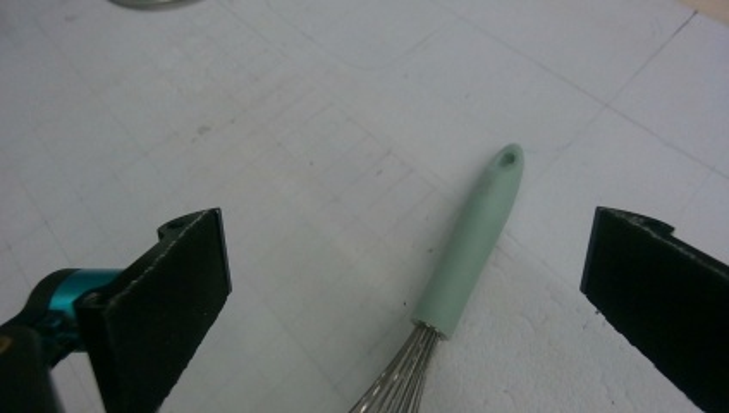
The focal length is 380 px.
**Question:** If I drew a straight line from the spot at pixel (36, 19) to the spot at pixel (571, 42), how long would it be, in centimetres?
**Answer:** Close to 44.1 cm.

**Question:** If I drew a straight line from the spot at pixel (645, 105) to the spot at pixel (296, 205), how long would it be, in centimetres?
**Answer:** Close to 24.3 cm.

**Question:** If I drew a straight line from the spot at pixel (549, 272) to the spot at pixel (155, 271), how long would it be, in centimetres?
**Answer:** Close to 19.7 cm.

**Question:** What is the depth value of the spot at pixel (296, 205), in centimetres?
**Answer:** Around 23.0 cm.

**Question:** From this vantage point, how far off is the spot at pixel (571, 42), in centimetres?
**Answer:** The camera is 28.1 cm from the spot at pixel (571, 42).

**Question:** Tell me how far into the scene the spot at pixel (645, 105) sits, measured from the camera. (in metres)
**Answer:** The depth is 0.252 m.

